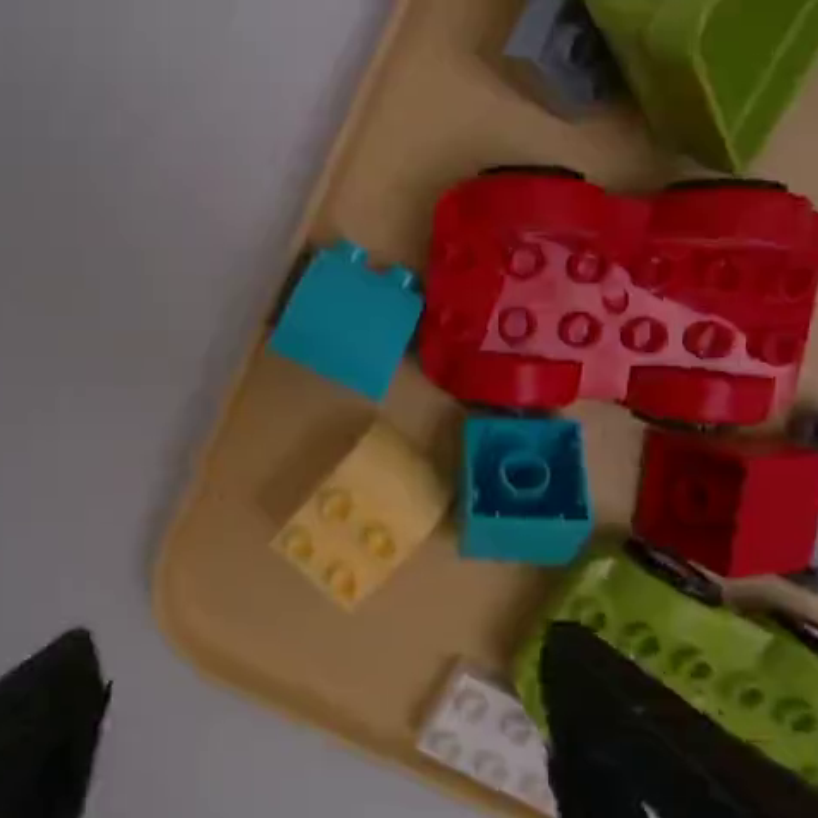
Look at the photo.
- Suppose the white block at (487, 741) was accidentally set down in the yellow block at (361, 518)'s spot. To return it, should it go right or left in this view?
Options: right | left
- right
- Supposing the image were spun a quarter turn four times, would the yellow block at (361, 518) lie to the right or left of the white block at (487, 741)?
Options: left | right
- left
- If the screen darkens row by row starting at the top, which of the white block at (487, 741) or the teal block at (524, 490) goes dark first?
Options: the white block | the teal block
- the teal block
